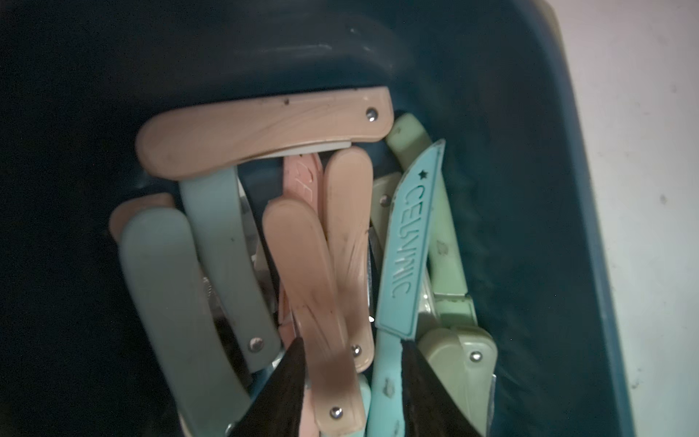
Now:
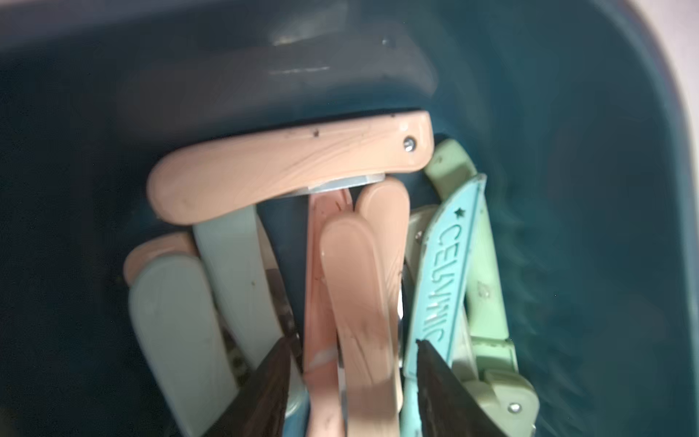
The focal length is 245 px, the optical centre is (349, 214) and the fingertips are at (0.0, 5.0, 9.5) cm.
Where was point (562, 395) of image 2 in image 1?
[515, 340]
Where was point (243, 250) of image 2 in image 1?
[223, 206]
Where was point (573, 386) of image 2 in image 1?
[526, 330]
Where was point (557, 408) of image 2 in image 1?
[513, 353]
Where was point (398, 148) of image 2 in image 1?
[361, 118]
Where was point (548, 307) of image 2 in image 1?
[501, 261]
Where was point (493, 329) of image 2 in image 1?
[453, 284]
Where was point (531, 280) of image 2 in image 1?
[484, 235]
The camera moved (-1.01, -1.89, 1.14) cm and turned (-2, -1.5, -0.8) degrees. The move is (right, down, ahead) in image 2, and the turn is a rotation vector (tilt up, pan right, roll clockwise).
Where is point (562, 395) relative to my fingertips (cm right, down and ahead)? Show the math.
In image 1: (515, 340)
Lens distortion: small
Corrected for the turn = (515, 340) rotated by (2, 1.5, 0.8) degrees = (520, 334)
Disparity in y = 334 - 395 = -61 px
Pixels from centre = 334 - 214 = 120 px
Depth = (focal length * move down - pixels from centre * move ahead) / disparity = (245 * (-1.89) - 120 * 1.14) / (-61) = (-463.05 - 136.8) / (-61) = -599.85 / (-61) = 9.8 cm
Right of the camera ~ 8.6 cm
Down from the camera ~ 6.8 cm
From the fingertips = (right, down, depth) - fingertips = (8.6, 6.8, 9.8) - (0.0, 5.0, 9.5) = (8.6, 1.8, 0.3) cm
Is that point where the fingertips would close? no
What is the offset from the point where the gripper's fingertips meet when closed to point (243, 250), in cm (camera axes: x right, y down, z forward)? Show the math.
In image 1: (223, 206)
Lens distortion: small
Corrected for the turn = (223, 206) rotated by (2, 1.5, 0.8) degrees = (231, 196)
Disparity in y = 196 - 250 = -54 px
Pixels from centre = 196 - 214 = -18 px
Depth = (focal length * move down - pixels from centre * move ahead) / disparity = (245 * (-1.89) - (-18) * 1.14) / (-54) = (-463.05 - (-20.52)) / (-54) = -442.53 / (-54) = 8.2 cm
Right of the camera = (x - centre x) * depth / focal length = (243 - 349) * 8.2 / 245 = -3.5 cm
Down from the camera = (y - centre y) * depth / focal length = (250 - 214) * 8.2 / 245 = 1.2 cm
From the fingertips = (right, down, depth) - fingertips = (-3.5, 1.2, 8.2) - (0.0, 5.0, 9.5) = (-3.5, -3.8, -1.3) cm
Is that point where the fingertips would close? no
